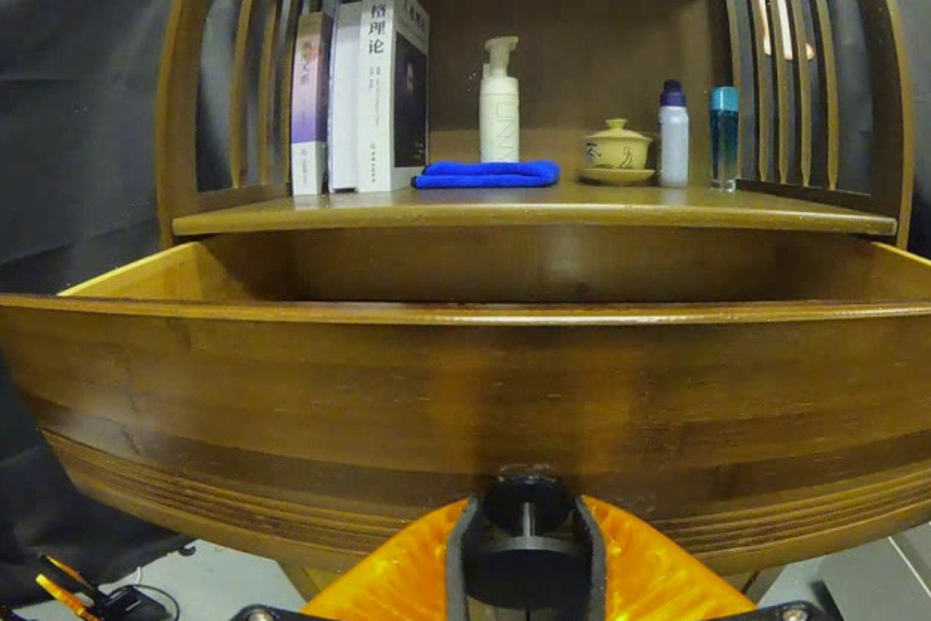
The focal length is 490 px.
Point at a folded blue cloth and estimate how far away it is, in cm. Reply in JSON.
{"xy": [487, 175], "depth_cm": 47.4}
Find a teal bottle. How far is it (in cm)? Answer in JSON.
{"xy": [724, 138], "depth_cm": 51.3}
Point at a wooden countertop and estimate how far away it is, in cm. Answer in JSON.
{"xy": [534, 211], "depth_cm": 29.4}
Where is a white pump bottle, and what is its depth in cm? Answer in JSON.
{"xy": [500, 103], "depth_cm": 49.2}
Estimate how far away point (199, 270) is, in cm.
29.2
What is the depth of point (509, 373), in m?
0.135
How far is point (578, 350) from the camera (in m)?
0.133
